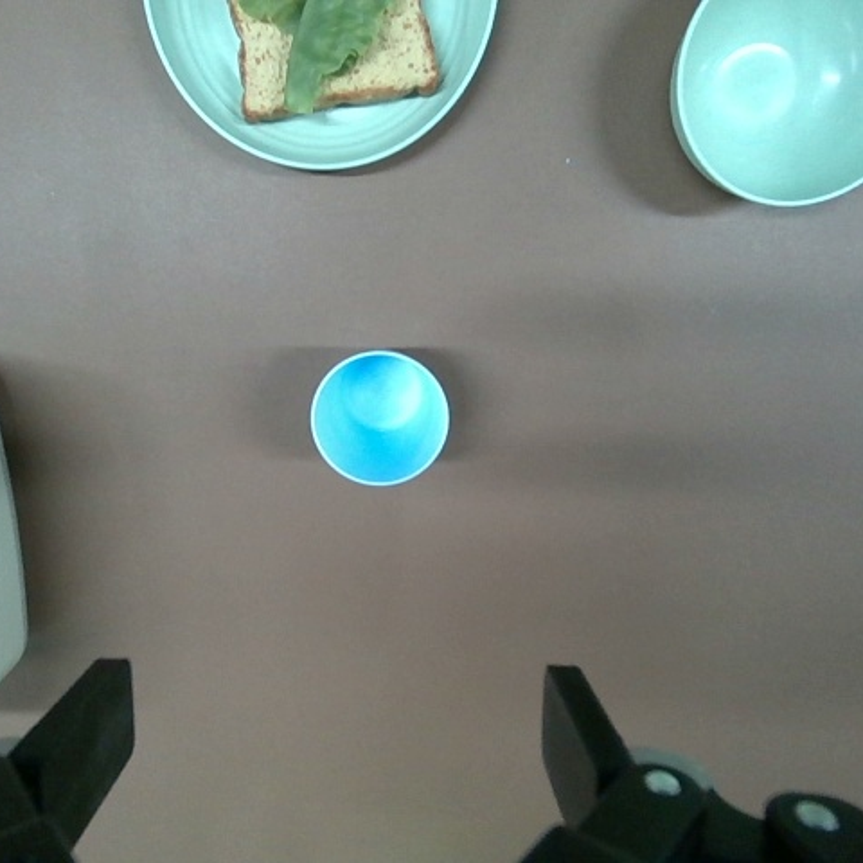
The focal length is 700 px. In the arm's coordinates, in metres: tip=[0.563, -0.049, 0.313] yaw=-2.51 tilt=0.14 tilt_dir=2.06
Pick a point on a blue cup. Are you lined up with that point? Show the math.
Blue cup: pixel (380, 414)
Spot straight below the gripper: (377, 425)
Gap right in the picture ≈ 0.002 m
Gap up in the picture ≈ 0.008 m
Picture right, in the arm's axes = (cos(yaw), sin(yaw)) = (cos(-2.51), sin(-2.51)) = (-0.807, -0.590)
Picture up, in the arm's axes = (-sin(yaw), cos(yaw)) = (0.590, -0.807)
Move = gap right × picture right + gap up × picture up = 0.002 × (-0.807, -0.590) + 0.008 × (0.590, -0.807) = (0.003, -0.008) m
Goal = tip + move = (0.563, -0.049) + (0.003, -0.008) = (0.566, -0.057) m
Distance to move = √(0.003² + (-0.008)²) = 0.009 m
Lined up (within 0.02 m)? 0.009 < 0.02, so yes
